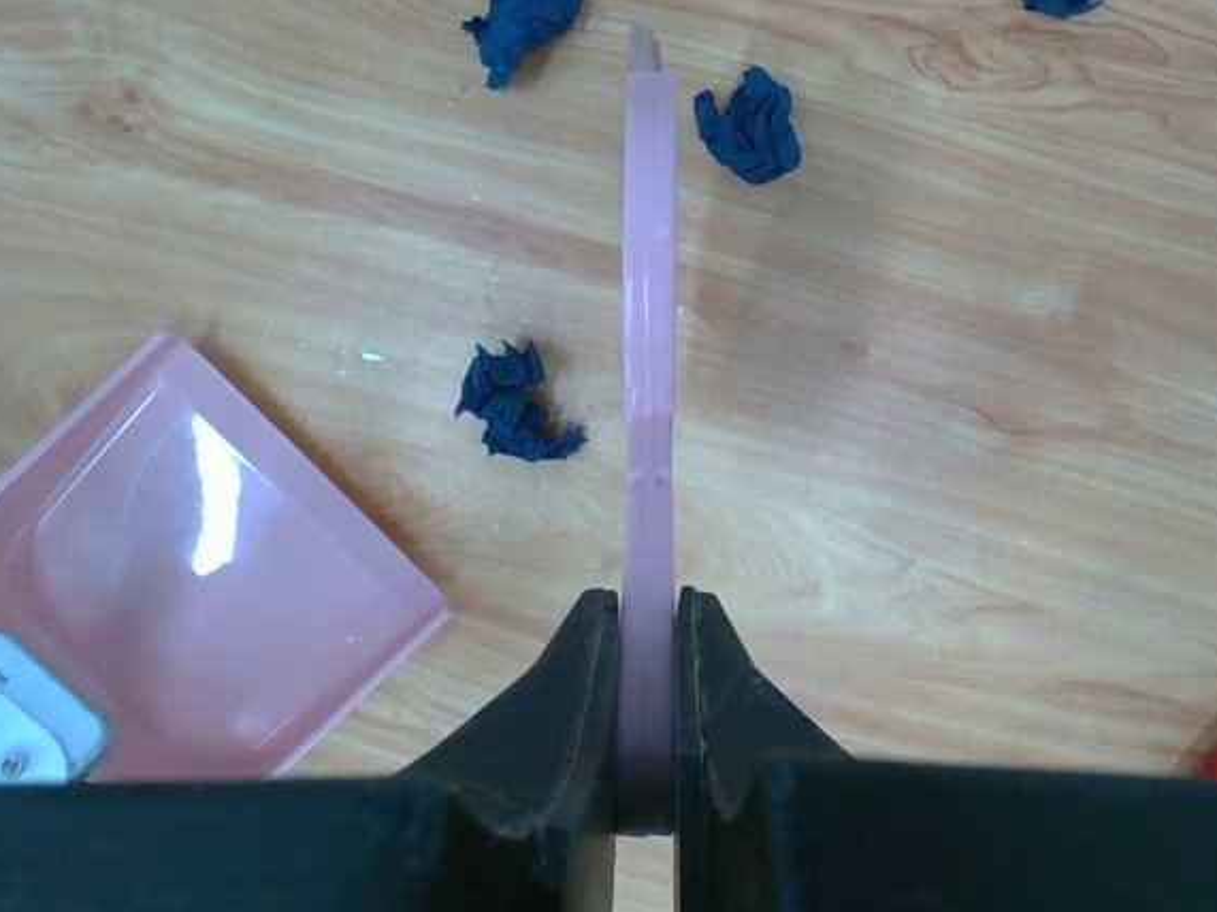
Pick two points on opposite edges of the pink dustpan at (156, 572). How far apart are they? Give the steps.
True size: about 15.4 cm
Opposite edges: (34, 451), (319, 735)
Size in the image = sqrt((319 - 34)^2 + (735 - 451)^2) = 402 px
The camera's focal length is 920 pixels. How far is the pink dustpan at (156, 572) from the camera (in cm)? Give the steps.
Distance from the camera = focal length * true size / size in the image = 920 * 15.4 / 402 = 35.2 cm
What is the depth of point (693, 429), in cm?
33.5
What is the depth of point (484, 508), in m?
0.348
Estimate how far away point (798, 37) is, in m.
0.304
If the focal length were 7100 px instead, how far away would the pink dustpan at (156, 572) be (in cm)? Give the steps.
Distance from the camera = focal length * true size / size in the image = 7100 * 15.4 / 402 = 272.0 cm
